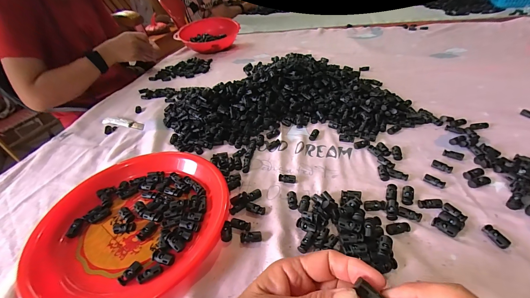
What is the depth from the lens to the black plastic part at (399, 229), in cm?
30.9
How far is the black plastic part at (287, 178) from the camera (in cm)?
39.0
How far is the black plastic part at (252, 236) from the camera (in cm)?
31.8
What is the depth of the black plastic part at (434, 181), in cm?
36.4
